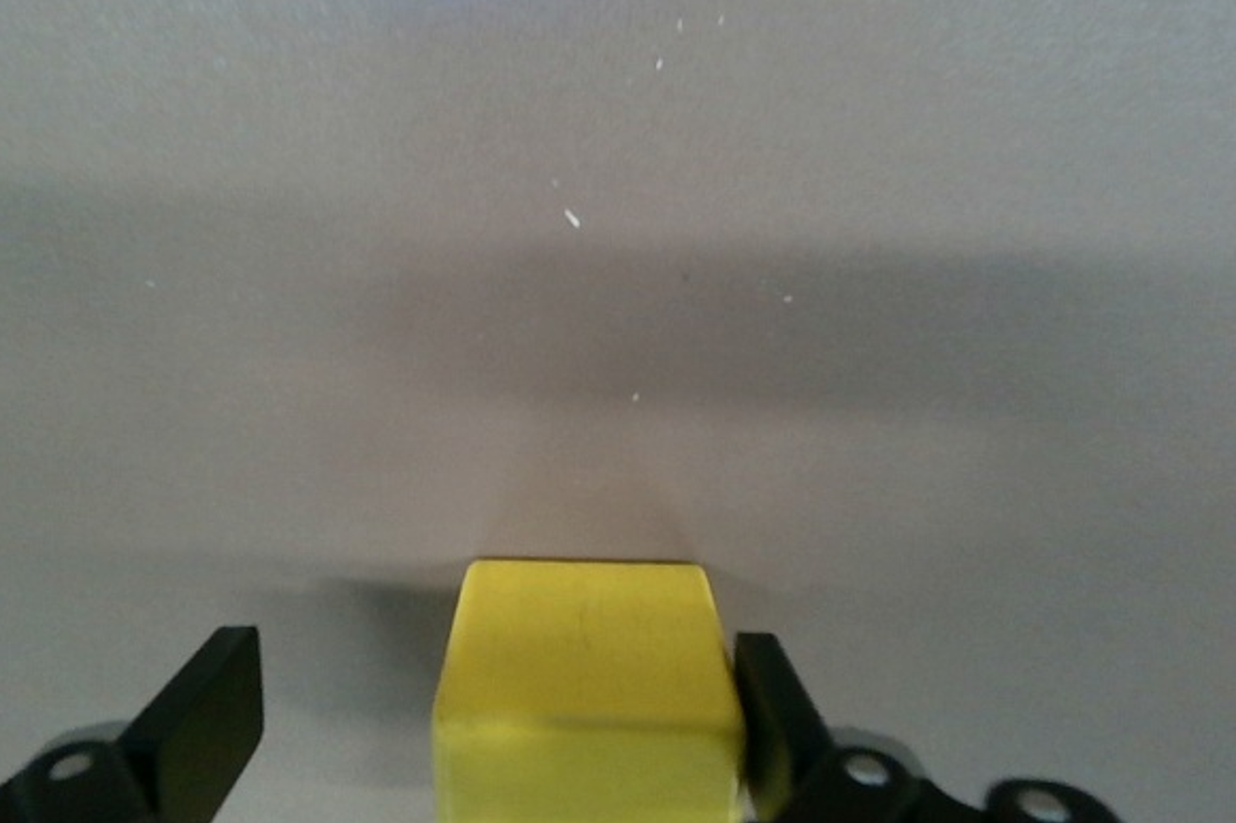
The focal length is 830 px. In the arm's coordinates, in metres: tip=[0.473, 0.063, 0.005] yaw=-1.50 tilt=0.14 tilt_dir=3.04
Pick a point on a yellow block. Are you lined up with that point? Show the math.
Yellow block: pixel (587, 704)
Going straight down, the gripper lands at: (505, 655)
Error right in the picture ≈ 0.015 m
Error up in the picture ≈ 0.015 m (as if seen from straight overhead; perspective puts the point's pixel below the landing spot)
Picture right, in the arm's axes = (cos(yaw), sin(yaw)) = (cos(-1.50), sin(-1.50)) = (0.071, -0.997)
Picture up, in the arm's axes = (-sin(yaw), cos(yaw)) = (0.997, 0.071)
Move = error right × picture right + error up × picture up = 0.015 × (0.071, -0.997) + 0.015 × (0.997, 0.071) = (0.016, -0.014) m
Target = tip + move = (0.473, 0.063) + (0.016, -0.014) = (0.489, 0.049) m
Distance to move = √(0.016² + (-0.014)²) = 0.021 m
Lined up (within 0.02 m)? 0.021 ≥ 0.02, so no
